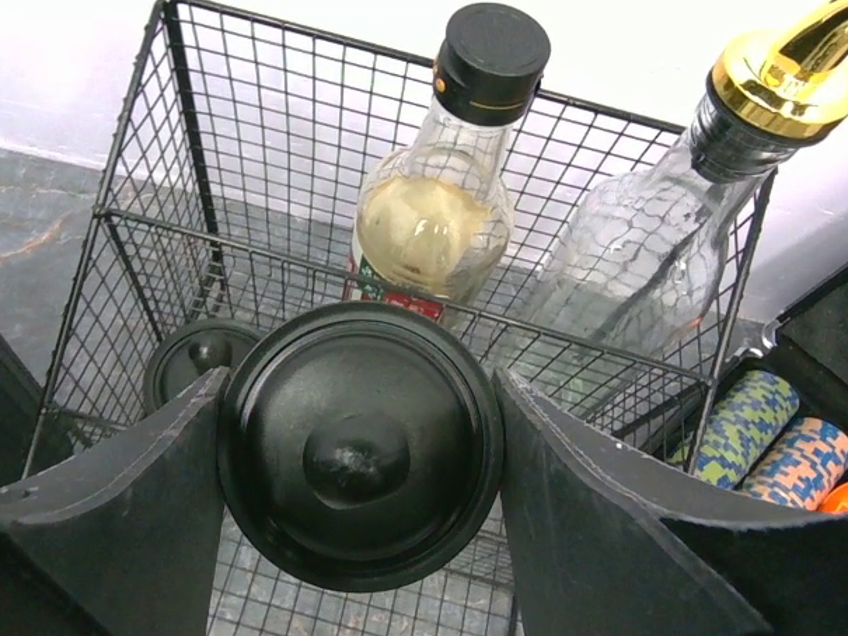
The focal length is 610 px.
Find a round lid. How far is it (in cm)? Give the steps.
Pixel: (362, 436)
Edge pixels: (360, 301), (360, 591)
Size in pixels = 591 − 301 = 290 px
Actual size ≈ 6.0 cm
Depth = focal length × actual size / size in pixels = 610 × 6.0 / 290 = 12.6 cm
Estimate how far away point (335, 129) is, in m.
0.401
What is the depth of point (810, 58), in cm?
14.9
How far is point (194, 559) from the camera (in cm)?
11.0
